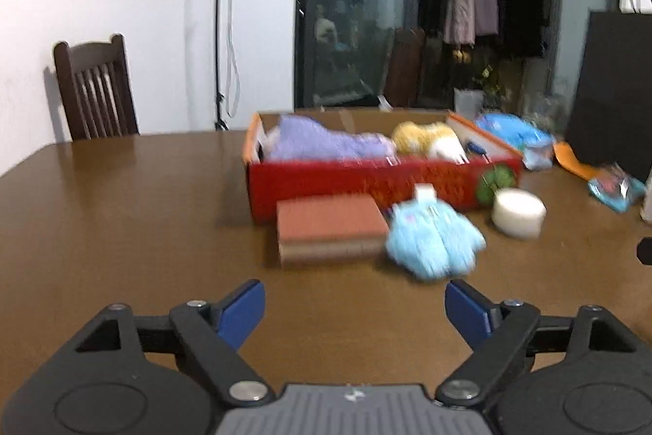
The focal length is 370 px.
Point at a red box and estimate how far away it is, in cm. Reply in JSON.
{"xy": [382, 182], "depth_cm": 37.9}
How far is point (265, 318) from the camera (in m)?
0.255
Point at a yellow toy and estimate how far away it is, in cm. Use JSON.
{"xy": [423, 139], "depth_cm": 53.4}
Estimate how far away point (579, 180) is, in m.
0.550
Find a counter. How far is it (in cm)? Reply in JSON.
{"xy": [114, 211], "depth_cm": 37.6}
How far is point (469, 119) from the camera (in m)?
3.669
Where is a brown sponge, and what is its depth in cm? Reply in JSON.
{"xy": [328, 226], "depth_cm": 32.2}
